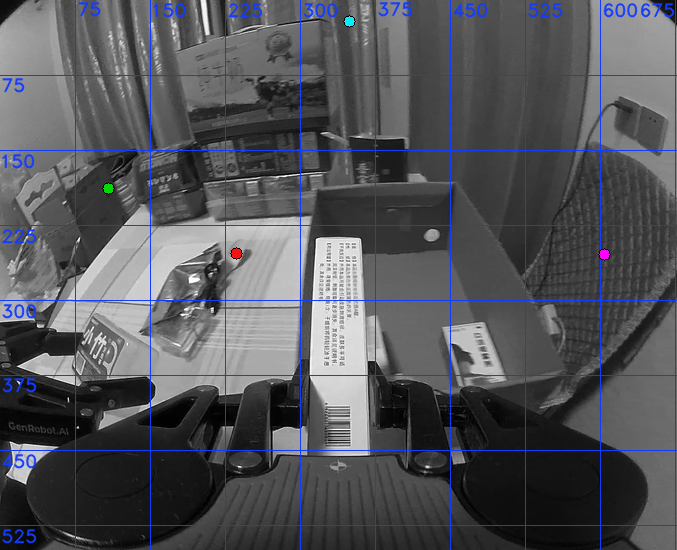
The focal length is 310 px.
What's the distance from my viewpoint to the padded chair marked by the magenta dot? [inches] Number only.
20.2

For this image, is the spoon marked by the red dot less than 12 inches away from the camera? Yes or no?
No

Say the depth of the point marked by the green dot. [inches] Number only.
47.3

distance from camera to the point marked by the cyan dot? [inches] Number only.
41.6

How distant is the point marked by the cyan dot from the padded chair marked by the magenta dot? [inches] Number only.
54.4

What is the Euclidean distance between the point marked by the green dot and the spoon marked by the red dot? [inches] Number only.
48.1

